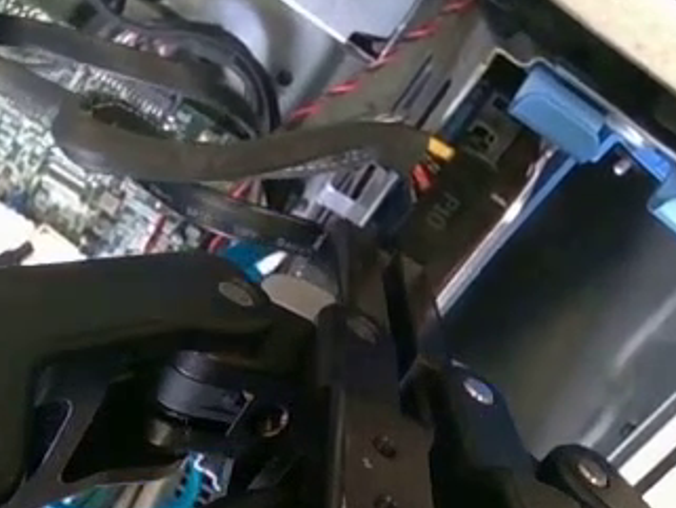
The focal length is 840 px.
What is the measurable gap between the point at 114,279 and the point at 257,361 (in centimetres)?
2.2

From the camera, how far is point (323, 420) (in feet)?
0.32

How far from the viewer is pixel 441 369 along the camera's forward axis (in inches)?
4.94

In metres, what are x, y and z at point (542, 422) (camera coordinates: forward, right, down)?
(0.206, 0.051, 0.042)

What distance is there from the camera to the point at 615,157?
0.584 ft

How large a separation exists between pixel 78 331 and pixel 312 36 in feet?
0.70

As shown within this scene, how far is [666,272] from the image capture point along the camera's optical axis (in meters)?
0.19

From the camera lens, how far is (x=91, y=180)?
30.9 cm

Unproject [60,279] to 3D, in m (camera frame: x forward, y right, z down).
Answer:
(0.102, -0.034, 0.003)

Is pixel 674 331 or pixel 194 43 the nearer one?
pixel 674 331

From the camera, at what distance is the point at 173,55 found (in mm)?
287

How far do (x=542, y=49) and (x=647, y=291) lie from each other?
76 mm

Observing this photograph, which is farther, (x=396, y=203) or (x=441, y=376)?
(x=396, y=203)

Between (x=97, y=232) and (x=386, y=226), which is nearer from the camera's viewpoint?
(x=386, y=226)

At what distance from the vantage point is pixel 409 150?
0.496 ft

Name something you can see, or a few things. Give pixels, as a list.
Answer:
- flat black disk wire (165, 152)

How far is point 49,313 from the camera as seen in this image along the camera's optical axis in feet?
0.31

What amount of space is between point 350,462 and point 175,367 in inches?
1.21
